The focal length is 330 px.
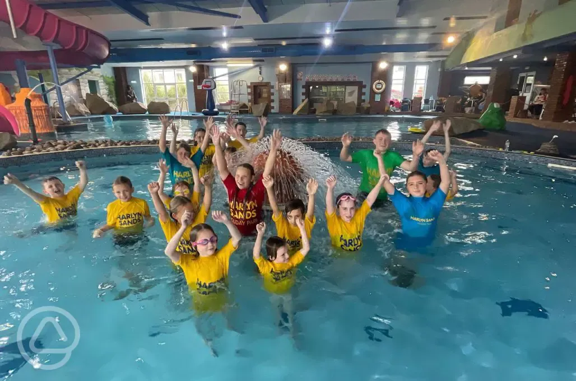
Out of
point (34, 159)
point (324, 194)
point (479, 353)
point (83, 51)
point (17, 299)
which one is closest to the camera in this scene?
point (479, 353)

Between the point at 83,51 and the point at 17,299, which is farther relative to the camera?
the point at 83,51

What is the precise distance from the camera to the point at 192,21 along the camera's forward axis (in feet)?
42.2

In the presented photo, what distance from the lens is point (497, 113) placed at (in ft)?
41.6

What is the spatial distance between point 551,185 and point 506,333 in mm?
5582

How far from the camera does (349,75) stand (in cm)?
2456

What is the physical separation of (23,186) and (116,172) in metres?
4.19

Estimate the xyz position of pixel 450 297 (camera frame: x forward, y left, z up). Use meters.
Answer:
(3.32, -1.63, -1.08)

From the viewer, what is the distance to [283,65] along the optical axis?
24.1 metres

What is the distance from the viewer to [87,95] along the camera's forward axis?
22188 millimetres

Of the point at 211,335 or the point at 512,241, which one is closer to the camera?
the point at 211,335

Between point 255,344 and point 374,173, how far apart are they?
115 inches

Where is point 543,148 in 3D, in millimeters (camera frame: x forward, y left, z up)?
(8570, -6631, 1097)

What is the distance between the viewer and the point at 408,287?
3.45 meters

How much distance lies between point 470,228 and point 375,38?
14.7 m

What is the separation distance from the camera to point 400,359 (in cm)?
263

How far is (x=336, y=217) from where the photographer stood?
348 centimetres

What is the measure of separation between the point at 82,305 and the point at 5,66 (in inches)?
564

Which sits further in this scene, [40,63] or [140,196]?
[40,63]

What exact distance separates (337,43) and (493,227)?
16559 mm

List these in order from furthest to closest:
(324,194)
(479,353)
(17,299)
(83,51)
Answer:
1. (83,51)
2. (324,194)
3. (17,299)
4. (479,353)

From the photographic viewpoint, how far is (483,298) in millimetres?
3289

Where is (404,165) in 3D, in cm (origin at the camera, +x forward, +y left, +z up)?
(454, -160, 34)
